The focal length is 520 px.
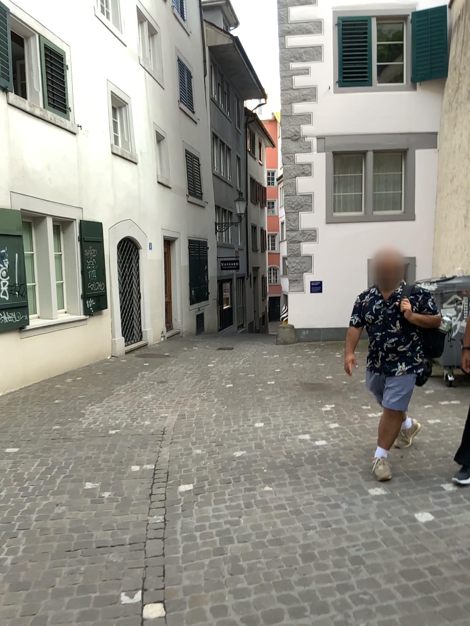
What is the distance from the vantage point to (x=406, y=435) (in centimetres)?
423

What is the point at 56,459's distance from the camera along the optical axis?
176 inches

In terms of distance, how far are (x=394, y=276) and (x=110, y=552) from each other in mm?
2551

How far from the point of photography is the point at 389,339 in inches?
147

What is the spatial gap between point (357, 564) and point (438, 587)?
1.28 feet

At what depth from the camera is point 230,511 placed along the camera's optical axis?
10.9 feet

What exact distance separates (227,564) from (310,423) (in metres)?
2.42

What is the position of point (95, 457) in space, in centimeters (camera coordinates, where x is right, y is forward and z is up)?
(-120, 453, -131)

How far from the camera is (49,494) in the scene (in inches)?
148

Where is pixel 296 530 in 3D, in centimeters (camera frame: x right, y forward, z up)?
(36, 298, -129)

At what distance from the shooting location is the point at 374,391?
3.77 meters

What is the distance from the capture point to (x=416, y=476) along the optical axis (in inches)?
142

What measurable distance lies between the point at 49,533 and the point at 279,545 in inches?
55.2

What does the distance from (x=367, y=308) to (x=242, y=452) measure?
1634 millimetres

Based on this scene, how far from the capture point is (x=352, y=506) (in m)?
3.23

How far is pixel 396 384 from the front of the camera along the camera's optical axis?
3742 mm

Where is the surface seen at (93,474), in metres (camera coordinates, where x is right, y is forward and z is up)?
(-1.12, 4.12, -1.33)
